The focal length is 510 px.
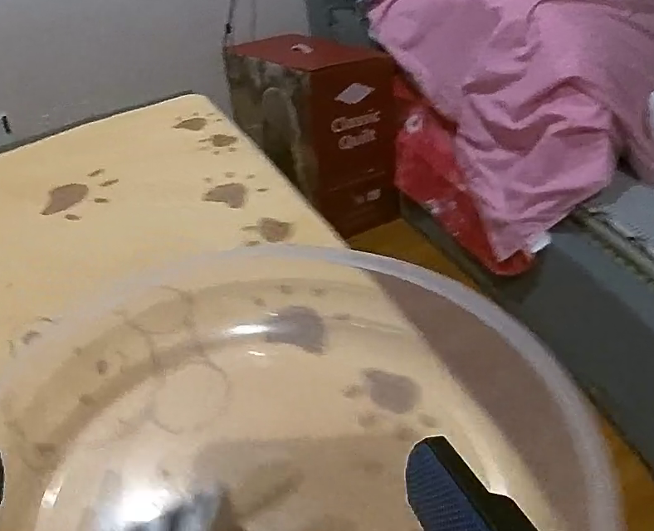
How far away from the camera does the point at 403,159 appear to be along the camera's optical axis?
4.720 ft

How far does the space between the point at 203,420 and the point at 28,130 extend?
5.341 feet

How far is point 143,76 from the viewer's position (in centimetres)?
153.2

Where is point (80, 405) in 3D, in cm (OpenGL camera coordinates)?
(-10.5, -6.1, -19.7)

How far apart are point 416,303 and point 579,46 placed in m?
0.951

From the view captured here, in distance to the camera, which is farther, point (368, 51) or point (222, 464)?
point (368, 51)

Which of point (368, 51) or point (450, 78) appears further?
point (368, 51)

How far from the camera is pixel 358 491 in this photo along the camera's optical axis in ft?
0.557

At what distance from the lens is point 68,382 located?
20.7cm

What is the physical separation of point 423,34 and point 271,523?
1.327 meters

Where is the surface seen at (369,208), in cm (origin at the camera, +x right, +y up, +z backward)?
(12.8, 16.6, -150.4)

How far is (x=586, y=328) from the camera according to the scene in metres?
0.976

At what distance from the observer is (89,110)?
150.6cm

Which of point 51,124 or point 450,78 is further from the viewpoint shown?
point 51,124

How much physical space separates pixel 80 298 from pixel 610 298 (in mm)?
941

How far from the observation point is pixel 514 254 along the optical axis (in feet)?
3.653

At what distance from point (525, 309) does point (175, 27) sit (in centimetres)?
133.1

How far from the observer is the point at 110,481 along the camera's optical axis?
0.555ft

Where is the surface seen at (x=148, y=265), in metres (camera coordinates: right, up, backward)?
(-0.099, 0.000, -0.275)

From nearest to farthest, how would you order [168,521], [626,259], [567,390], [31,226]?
[168,521] < [567,390] < [31,226] < [626,259]

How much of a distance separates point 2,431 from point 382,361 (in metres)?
0.170

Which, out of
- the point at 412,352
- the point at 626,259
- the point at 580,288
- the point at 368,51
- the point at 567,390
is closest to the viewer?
the point at 567,390

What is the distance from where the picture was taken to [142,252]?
28.5 centimetres
